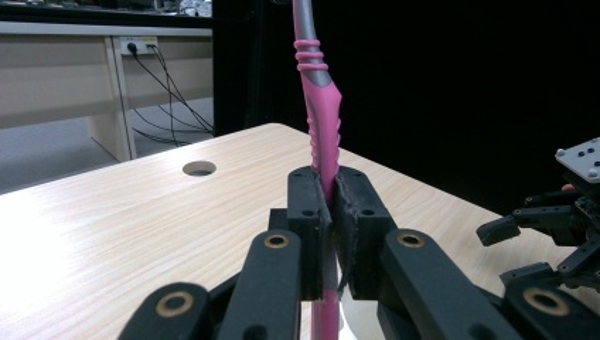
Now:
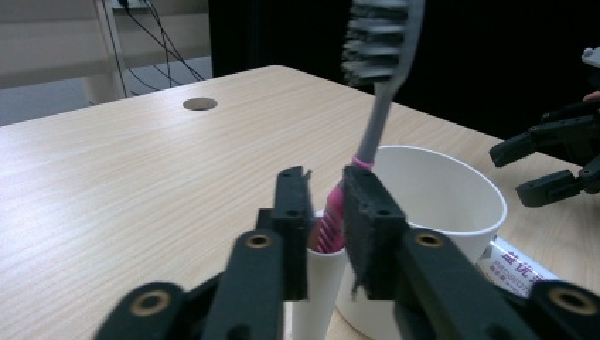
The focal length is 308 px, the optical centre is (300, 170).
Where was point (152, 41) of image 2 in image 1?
[156, 84]
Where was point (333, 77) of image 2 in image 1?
hidden
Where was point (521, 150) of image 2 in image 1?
[506, 232]
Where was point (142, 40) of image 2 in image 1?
[147, 82]
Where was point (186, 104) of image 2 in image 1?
[185, 168]
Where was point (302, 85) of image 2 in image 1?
[298, 147]
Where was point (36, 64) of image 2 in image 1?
[43, 105]
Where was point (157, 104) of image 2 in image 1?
[158, 168]
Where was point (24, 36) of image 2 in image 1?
[35, 79]
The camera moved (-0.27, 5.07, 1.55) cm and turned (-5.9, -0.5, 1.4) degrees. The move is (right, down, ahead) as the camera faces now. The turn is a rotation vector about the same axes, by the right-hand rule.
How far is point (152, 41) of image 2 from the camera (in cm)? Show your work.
Match in image 1: (156, 84)
Lens distortion: small
With the camera's turn undone = (156, 84) rotated by (5.9, 0.5, -1.4) degrees = (152, 53)
Parallax in y = 53 − 41 = 12 px
Pixels from centre = 53 − 170 = -117 px
Depth = (focal length × move down − pixels from centre × move ahead) / parallax = (308 × 5.07 − (-117) × 1.55) / 12 = (1561.56 − (-181.35)) / 12 = 1742.91 / 12 = 145.2 cm
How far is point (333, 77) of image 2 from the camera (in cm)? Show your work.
Match in image 1: hidden, so can't triangulate
Depth by eye ≈ 99.1 cm
